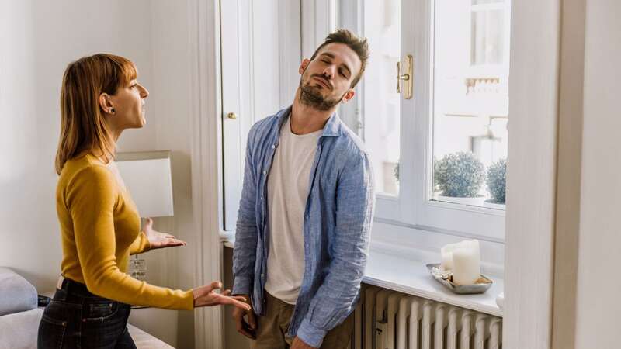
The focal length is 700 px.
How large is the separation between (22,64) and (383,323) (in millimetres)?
1690

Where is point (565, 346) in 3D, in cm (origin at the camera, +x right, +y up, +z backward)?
(59, -40, -162)

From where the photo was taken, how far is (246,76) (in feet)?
9.01

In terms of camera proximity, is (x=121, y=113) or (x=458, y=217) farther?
(x=458, y=217)

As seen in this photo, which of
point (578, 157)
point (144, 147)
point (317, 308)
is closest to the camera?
point (578, 157)

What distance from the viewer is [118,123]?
1821mm

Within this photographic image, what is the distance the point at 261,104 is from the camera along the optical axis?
280 cm

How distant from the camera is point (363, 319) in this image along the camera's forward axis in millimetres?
2398

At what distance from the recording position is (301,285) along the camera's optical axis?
6.91 feet

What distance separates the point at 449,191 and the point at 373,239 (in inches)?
14.7

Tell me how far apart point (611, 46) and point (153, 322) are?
2.06m

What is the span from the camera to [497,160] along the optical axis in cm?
230

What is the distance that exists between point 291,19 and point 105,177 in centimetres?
133

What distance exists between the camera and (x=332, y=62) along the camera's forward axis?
2121mm

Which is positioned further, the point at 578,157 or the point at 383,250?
the point at 383,250

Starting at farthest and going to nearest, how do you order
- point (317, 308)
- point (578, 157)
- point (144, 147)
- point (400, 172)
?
point (144, 147), point (400, 172), point (317, 308), point (578, 157)

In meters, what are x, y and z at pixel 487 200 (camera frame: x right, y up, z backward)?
(0.59, -0.09, -2.33)

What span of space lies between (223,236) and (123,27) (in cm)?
100

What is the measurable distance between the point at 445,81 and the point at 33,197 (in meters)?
1.65

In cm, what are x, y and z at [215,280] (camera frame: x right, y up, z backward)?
(-37, -41, -271)

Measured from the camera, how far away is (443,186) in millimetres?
2441

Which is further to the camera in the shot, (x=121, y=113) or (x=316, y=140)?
(x=316, y=140)

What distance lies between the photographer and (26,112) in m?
2.73
